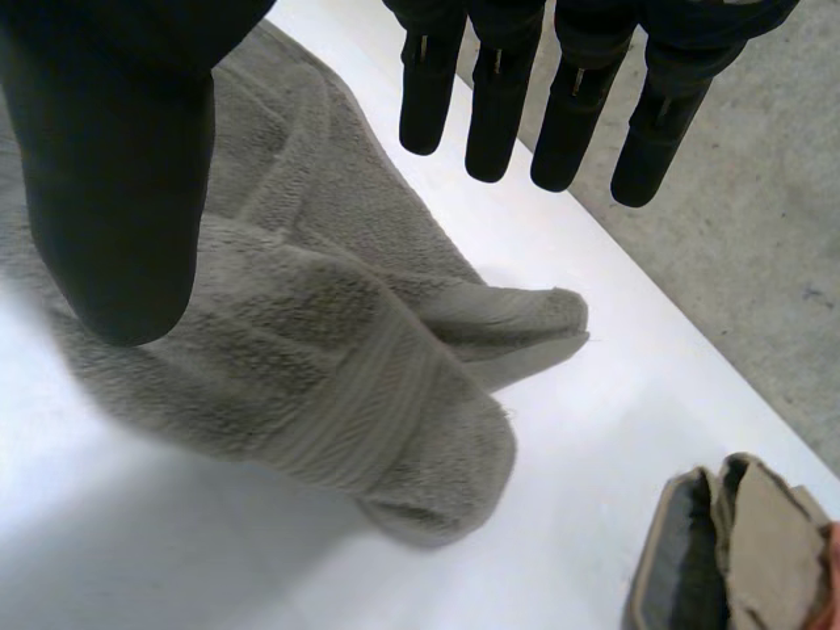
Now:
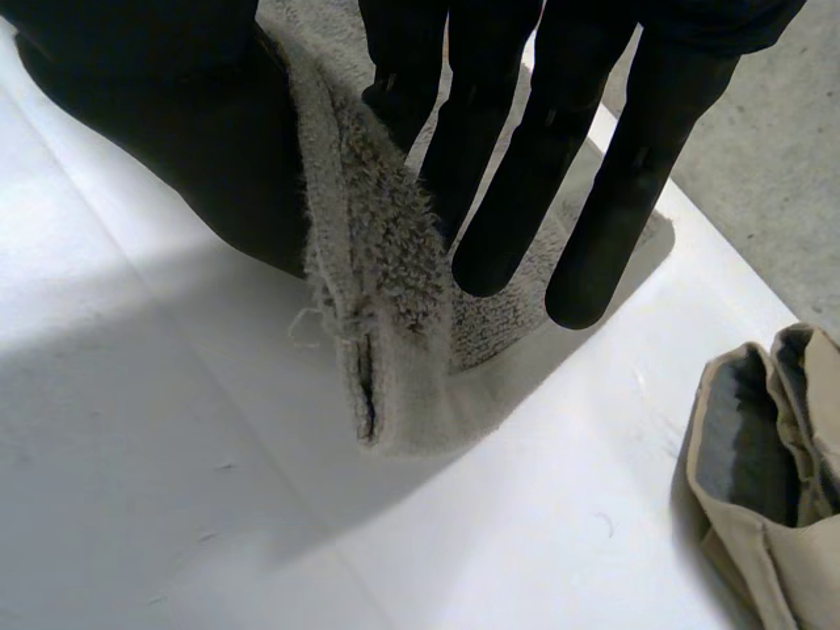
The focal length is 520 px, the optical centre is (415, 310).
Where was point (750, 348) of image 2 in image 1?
[701, 472]
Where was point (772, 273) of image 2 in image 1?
[746, 366]
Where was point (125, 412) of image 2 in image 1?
[212, 605]
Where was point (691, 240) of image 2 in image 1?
[664, 347]
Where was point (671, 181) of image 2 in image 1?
[650, 282]
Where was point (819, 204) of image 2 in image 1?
[782, 307]
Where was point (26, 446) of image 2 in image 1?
out of view
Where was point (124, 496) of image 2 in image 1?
out of view
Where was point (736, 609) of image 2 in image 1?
out of view
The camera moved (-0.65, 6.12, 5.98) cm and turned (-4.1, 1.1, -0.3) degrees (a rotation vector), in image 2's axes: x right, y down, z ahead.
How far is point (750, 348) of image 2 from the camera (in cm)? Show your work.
Same point in image 1: (701, 472)
Lens distortion: small
With the camera's turn undone = (701, 472) rotated by (4.1, -1.1, 0.3) degrees = (682, 432)
Disparity in y = 432 − 348 = 84 px
Pixels from centre = 432 − 310 = 122 px
Depth = (focal length × move down − pixels from centre × move ahead) ÷ disparity = (520 × 6.12 − 122 × 5.98) ÷ 84 = (3182.4 − 729.56) ÷ 84 = 2452.84 ÷ 84 = 29.2 cm
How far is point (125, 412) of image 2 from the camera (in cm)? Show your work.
Same point in image 1: (212, 605)
Lens distortion: small
With the camera's turn undone = (212, 605) rotated by (4.1, -1.1, 0.3) degrees = (207, 559)
Disparity in y = 559 − 412 = 147 px
Pixels from centre = 559 − 310 = 249 px
Depth = (focal length × move down − pixels from centre × move ahead) ÷ disparity = (520 × 6.12 − 249 × 5.98) ÷ 147 = (3182.4 − 1489.02) ÷ 147 = 1693.38 ÷ 147 = 11.5 cm
